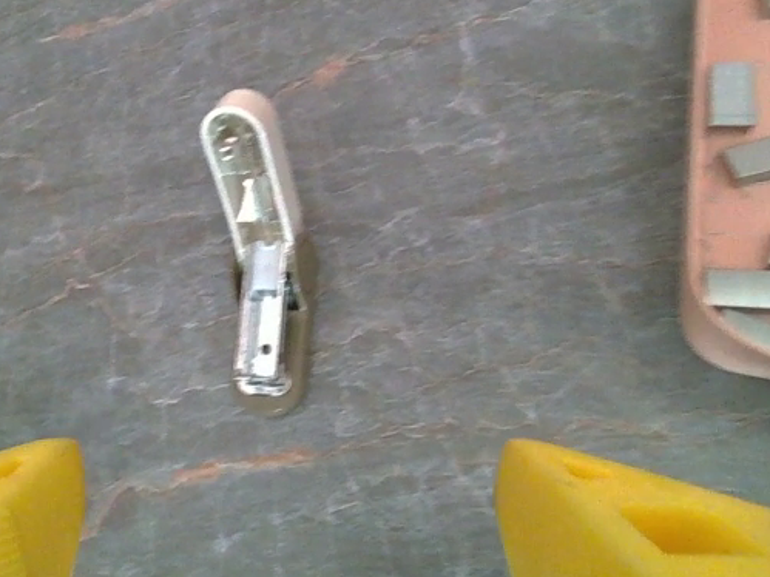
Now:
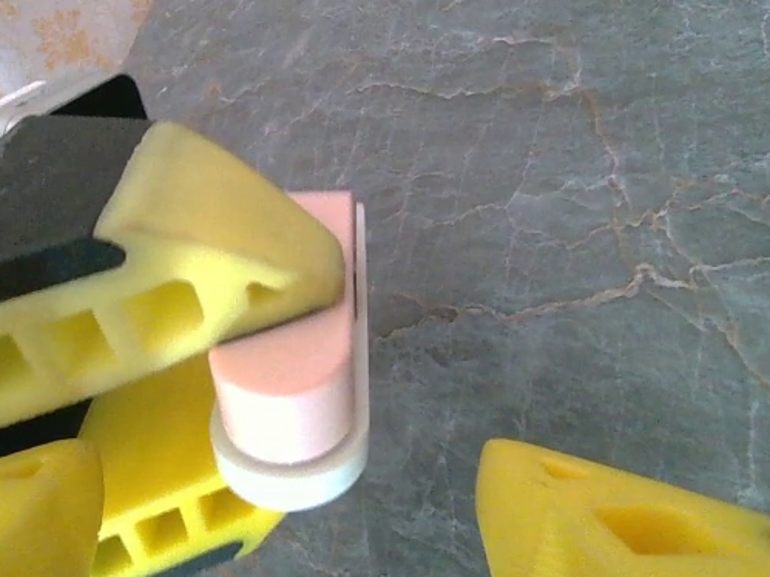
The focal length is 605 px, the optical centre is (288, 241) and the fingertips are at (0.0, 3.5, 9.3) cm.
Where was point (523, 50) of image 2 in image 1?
[11, 162]
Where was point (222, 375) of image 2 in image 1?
out of view
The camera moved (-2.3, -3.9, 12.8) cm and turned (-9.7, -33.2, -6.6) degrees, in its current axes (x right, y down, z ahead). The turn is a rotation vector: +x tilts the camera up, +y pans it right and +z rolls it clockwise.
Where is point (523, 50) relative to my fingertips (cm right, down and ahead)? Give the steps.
Match in image 1: (11, 162)
Lens distortion: small
Corrected for the turn = (11, 162) rotated by (9.7, 33.2, 6.6) degrees = (393, 52)
Disparity in x = 393 − 523 = -130 px
Pixels from centre = 393 − 288 = 105 px
Depth = (focal length × move right − pixels from centre × move ahead) ÷ disparity = (605 × (-2.3) − 105 × 12.8) ÷ (-130) = (-1391.5 − 1344) ÷ (-130) = -2735.5 ÷ (-130) = 21.0 cm
Right of the camera = (x − centre x) × depth ÷ focal length = (523 − 288) × 21.0 ÷ 605 = 8.2 cm
Down from the camera = (y − centre y) × depth ÷ focal length = (50 − 241) × 21.0 ÷ 605 = -6.6 cm
Offset = (right, down, depth) − fingertips = (8.2, -6.6, 21.0) − (0.0, 3.5, 9.3) = (8.2, -10.1, 11.7) cm
Between the fingers? no
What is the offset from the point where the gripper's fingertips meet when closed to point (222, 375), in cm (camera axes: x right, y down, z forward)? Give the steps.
Match in image 1: out of view, so can't triangulate
Depth ≈ 8.5 cm
Right of the camera = (x − centre x) × depth ÷ focal length = (222 − 288) × 8.5 ÷ 605 = -0.9 cm
Down from the camera = (y − centre y) × depth ÷ focal length = (375 − 241) × 8.5 ÷ 605 = 1.9 cm
Offset = (right, down, depth) − fingertips = (-0.9, 1.9, 8.5) − (0.0, 3.5, 9.3) = (-0.9, -1.6, -0.8) cm
Between the fingers? no
